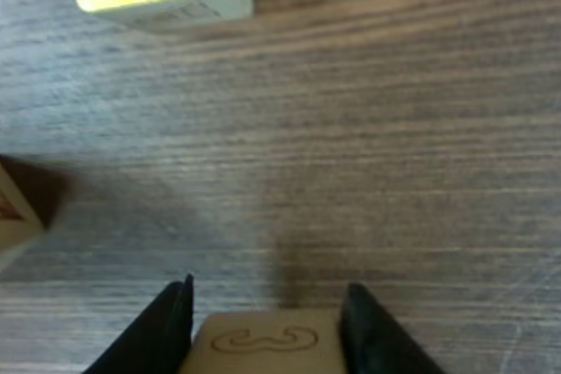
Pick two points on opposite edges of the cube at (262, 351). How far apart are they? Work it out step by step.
True size ≈ 2.7 cm
Edges: (191, 351), (340, 351)
Apparent size = 340 − 191 = 149 px
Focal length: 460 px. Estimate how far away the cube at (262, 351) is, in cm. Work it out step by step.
Distance from the camera = focal length × true size / apparent size = 460 × 2.7 / 149 = 8.3 cm
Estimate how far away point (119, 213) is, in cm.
12.7
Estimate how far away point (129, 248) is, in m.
0.13
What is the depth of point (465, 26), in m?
0.11
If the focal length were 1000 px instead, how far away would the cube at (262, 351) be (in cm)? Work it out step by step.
Distance from the camera = focal length × true size / apparent size = 1000 × 2.7 / 149 = 18.1 cm
